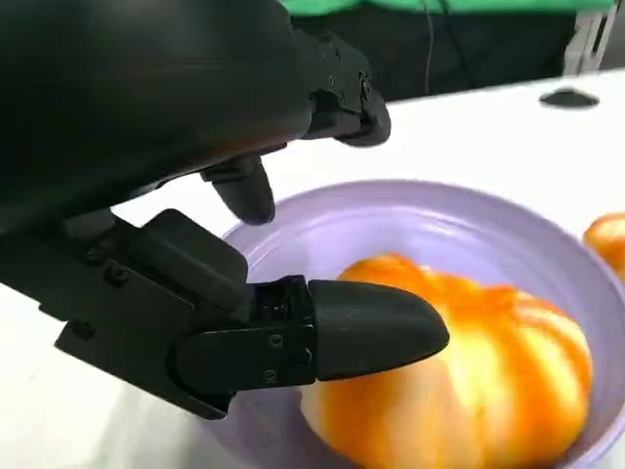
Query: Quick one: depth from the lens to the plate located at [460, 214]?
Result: 23.5 centimetres.
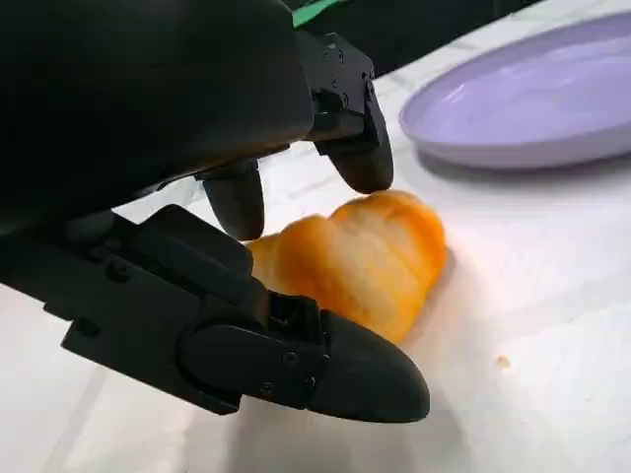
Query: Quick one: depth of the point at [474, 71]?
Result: 30.6 centimetres.
